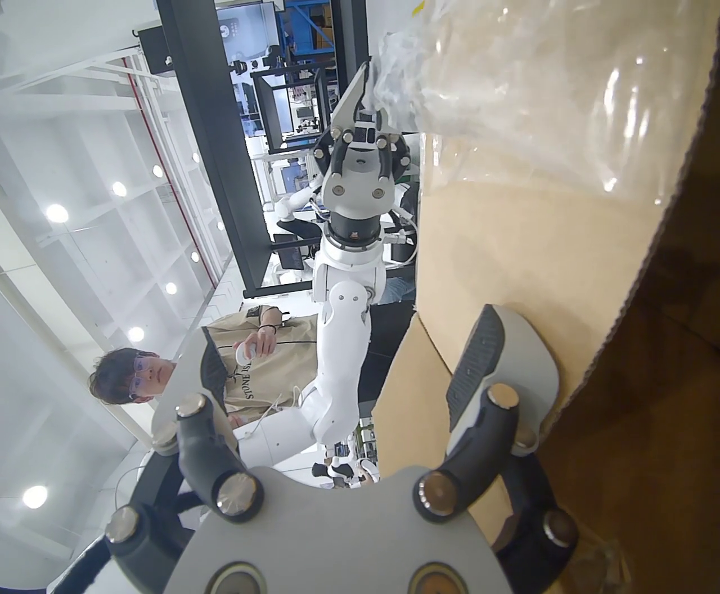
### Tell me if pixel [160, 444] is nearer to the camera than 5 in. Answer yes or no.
Yes.

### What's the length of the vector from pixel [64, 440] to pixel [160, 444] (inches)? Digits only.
171.2

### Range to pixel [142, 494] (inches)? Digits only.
2.5

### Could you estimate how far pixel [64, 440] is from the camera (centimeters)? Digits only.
269.6

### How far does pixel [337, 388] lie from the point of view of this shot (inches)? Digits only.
16.7

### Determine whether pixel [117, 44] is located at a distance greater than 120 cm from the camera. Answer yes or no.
Yes.

